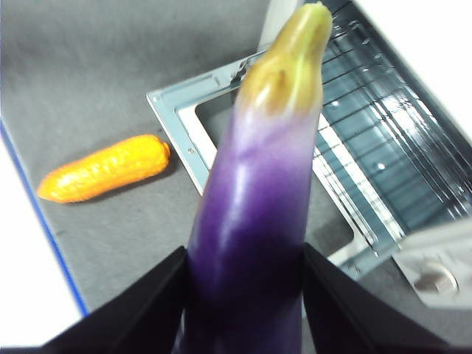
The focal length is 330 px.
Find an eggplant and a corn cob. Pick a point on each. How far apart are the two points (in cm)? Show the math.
Eggplant: at (258, 185), depth ≈ 9.7 cm
Corn cob: at (104, 171), depth ≈ 34.4 cm
Offset across the image ≈ 14.7 cm
Depth offset = 34.4 - 9.7 = 24.7 cm
Straight-line distance = √(offset across the image² + depth offset²) = √(14.7² + 24.7²) = 28.7 cm
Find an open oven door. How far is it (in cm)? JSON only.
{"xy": [177, 117], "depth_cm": 37.8}
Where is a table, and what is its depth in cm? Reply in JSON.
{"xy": [111, 89], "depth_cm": 42.1}
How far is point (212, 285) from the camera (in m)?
0.100
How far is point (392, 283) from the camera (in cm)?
39.2
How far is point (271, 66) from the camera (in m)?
0.103
